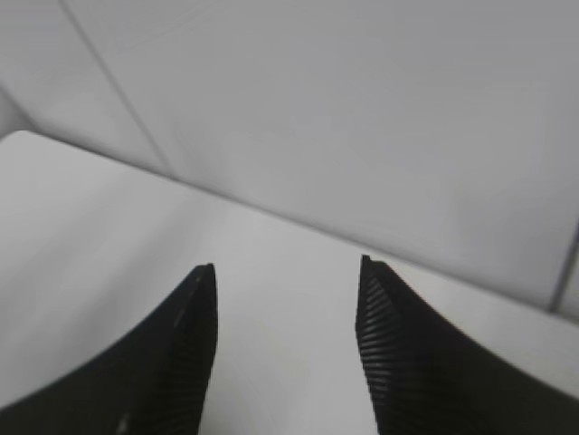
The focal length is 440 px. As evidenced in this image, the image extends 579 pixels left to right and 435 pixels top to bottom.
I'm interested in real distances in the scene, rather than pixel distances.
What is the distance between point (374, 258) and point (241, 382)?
0.15 meters

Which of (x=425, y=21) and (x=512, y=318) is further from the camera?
(x=512, y=318)

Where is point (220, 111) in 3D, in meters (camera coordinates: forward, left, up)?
(0.401, 0.064, 0.081)

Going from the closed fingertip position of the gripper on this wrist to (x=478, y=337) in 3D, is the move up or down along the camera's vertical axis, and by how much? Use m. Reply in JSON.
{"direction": "down", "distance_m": 0.068}

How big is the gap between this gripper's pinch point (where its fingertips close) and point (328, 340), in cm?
23.9

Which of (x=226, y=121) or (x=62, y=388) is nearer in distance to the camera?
(x=62, y=388)

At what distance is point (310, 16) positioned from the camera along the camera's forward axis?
10.04 inches

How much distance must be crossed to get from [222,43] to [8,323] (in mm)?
390

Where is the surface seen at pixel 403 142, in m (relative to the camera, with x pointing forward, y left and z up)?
(0.293, -0.074, 0.038)

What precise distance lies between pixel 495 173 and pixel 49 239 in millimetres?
512

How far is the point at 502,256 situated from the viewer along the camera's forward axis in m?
0.32

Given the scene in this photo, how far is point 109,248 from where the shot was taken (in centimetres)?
50.2

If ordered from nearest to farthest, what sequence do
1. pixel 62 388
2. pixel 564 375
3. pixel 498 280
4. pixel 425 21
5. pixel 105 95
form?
pixel 62 388 < pixel 425 21 < pixel 564 375 < pixel 498 280 < pixel 105 95

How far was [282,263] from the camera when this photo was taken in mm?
404

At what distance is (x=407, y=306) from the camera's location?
0.09 metres

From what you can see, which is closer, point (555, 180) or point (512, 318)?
point (555, 180)

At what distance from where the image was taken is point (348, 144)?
1.084 ft

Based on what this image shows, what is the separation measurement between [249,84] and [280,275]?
0.17m

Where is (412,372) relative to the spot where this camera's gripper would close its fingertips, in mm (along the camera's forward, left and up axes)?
(-42, -23, -5)

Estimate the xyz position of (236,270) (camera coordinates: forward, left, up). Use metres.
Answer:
(0.418, 0.052, -0.065)

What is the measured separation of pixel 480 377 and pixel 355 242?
325mm

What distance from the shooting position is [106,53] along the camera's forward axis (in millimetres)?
443

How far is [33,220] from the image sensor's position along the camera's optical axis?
59.2 centimetres

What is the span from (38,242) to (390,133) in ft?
1.55

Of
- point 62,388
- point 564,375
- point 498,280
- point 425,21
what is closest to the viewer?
point 62,388

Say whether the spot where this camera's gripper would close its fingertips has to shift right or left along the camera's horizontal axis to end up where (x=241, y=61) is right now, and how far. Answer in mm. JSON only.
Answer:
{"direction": "left", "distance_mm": 36}

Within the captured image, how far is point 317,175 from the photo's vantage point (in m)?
0.39
